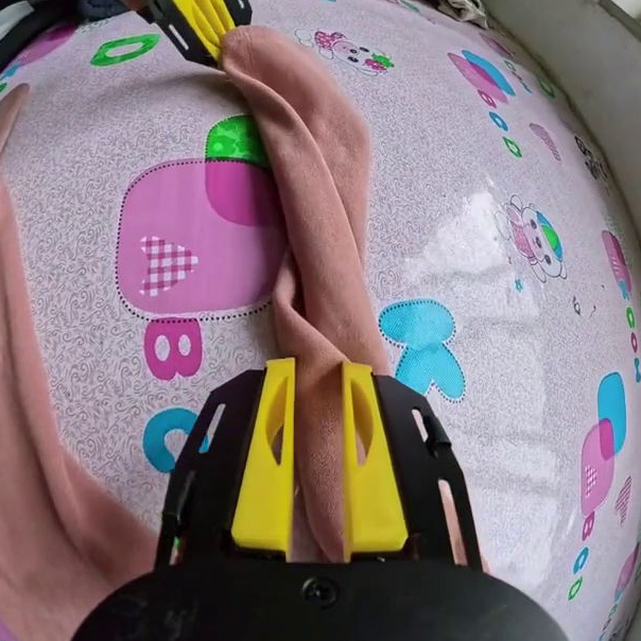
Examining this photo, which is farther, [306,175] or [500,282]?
[500,282]

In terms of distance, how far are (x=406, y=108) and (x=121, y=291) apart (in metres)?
0.59

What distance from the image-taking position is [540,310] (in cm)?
47.5

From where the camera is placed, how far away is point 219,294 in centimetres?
32.4

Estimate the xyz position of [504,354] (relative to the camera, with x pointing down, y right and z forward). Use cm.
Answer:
(4.7, 29.1, 42.1)

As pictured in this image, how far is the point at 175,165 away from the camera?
0.35m

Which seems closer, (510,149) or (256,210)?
(256,210)

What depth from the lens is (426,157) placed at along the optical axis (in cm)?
48.1

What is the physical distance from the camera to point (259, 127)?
384 mm

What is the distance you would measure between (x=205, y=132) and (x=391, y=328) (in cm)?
37.7

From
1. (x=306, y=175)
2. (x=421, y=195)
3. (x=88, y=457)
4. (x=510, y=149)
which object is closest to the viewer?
(x=88, y=457)

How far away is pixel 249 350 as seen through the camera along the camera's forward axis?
1.042ft

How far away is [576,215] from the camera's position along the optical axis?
63.1cm

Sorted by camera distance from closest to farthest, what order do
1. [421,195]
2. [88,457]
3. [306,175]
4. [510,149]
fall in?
[88,457], [306,175], [421,195], [510,149]

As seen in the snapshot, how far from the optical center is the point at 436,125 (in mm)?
522

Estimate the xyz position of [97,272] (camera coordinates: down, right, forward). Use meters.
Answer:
(-0.063, -0.254, 0.290)

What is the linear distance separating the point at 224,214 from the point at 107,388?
0.24m

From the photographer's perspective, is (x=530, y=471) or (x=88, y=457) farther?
(x=530, y=471)

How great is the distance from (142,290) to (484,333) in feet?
1.52

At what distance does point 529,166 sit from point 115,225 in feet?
2.85

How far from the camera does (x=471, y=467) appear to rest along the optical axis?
1.180 feet

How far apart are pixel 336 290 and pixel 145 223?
24.1 cm

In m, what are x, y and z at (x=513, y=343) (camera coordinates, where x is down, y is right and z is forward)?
(0.029, 0.315, 0.433)
